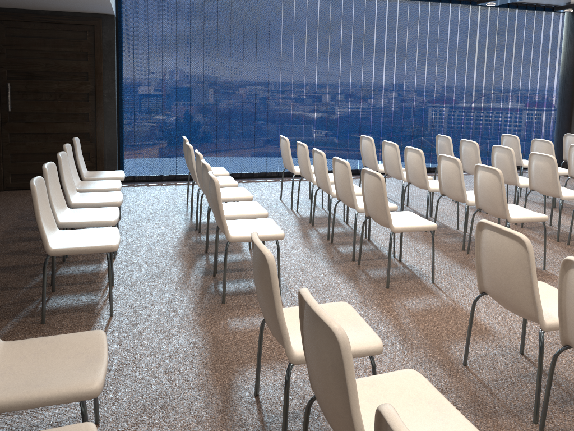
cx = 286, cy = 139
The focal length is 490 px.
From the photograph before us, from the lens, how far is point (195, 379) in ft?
8.56

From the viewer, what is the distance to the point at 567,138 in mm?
7775

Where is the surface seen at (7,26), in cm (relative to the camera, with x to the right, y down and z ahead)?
(-371, -150, 652)

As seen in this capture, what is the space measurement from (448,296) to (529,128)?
682 centimetres

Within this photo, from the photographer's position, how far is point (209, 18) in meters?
7.47

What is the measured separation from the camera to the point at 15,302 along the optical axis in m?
3.44

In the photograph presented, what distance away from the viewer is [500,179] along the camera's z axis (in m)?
4.20

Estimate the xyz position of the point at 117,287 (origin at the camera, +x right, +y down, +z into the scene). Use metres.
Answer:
(-1.29, 1.12, 3.73)

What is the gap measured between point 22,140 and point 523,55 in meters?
8.58

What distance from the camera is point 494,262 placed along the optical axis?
2474 mm

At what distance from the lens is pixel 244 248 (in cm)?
466

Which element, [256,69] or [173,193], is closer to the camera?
[173,193]

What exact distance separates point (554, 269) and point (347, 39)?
4941 millimetres

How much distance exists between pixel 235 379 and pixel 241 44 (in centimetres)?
577

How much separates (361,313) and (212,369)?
116 centimetres

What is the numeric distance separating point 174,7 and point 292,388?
19.8 ft

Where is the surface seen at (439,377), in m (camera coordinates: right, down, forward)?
(0.83, 1.30, 2.67)

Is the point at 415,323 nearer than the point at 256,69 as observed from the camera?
Yes

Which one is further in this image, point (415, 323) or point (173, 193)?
point (173, 193)

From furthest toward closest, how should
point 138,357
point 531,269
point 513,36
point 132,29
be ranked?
point 513,36 > point 132,29 > point 138,357 > point 531,269

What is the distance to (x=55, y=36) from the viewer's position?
6722 mm

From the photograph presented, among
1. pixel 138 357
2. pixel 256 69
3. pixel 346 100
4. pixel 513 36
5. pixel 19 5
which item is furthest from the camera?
pixel 513 36

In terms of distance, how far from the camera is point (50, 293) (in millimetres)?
3588
